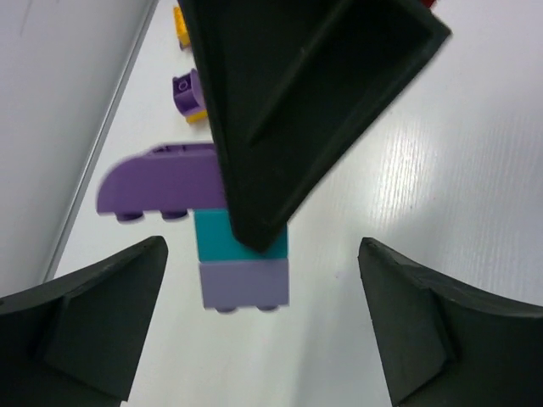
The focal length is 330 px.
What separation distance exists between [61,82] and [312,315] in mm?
539

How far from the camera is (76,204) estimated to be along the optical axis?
21.84 inches

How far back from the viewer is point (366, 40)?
8.3 centimetres

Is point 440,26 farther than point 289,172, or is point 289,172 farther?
point 289,172

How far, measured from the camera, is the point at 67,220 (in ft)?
1.826

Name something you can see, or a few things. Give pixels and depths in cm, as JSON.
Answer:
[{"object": "pale purple brick", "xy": [244, 284], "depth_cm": 11.7}, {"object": "small purple brick", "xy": [185, 89], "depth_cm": 44.4}, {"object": "teal brick", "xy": [214, 239], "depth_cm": 11.2}]

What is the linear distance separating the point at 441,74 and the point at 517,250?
0.700 ft

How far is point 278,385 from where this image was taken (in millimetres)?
349

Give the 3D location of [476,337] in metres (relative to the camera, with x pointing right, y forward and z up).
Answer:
(0.039, 0.063, -0.025)

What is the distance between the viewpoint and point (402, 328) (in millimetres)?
100

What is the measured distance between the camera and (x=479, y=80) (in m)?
0.366

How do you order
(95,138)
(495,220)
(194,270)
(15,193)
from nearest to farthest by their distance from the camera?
(495,220), (194,270), (15,193), (95,138)

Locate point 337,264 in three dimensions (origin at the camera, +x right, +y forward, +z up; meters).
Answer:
(0.070, 0.364, -0.061)

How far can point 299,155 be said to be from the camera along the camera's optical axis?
0.096m

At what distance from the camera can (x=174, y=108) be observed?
1.715ft

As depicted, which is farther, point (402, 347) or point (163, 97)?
point (163, 97)

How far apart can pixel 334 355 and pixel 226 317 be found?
5.17 inches

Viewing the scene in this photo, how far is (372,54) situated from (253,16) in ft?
0.105
